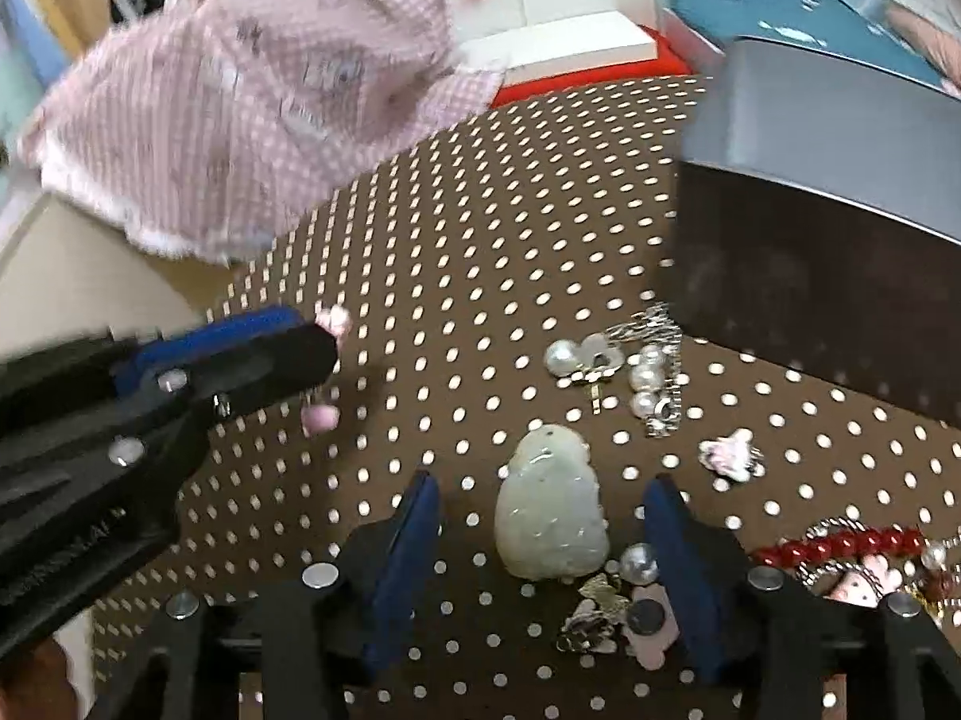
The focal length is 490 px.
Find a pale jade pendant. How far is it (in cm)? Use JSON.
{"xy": [552, 515], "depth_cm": 11.7}
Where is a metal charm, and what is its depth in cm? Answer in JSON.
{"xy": [597, 613], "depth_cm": 11.6}
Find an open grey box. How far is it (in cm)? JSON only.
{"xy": [900, 271], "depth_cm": 9.1}
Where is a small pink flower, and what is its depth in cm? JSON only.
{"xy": [733, 454], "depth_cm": 12.6}
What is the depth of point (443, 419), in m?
0.158
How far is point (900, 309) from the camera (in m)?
0.100
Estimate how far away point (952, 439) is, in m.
0.117
